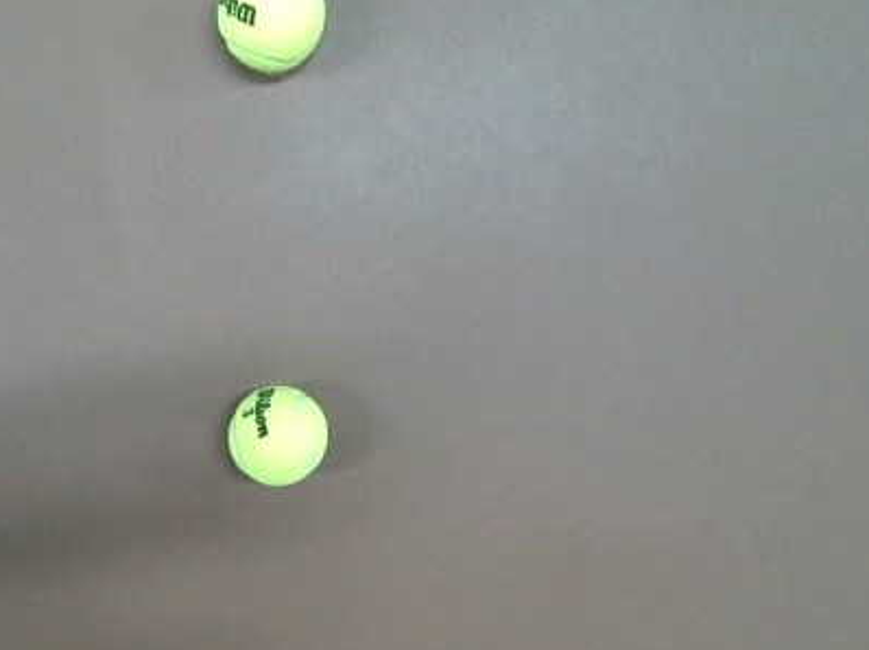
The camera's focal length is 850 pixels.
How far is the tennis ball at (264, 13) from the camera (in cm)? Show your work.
True size ≈ 6.5 cm
Endpoints: (219, 13), (324, 13)
Apparent size = 324 - 219 = 105 px
Distance from the camera = focal length · true size / apparent size = 850 · 6.5 / 105 = 52.6 cm
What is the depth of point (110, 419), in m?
0.62
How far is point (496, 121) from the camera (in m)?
0.58
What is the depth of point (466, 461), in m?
0.63
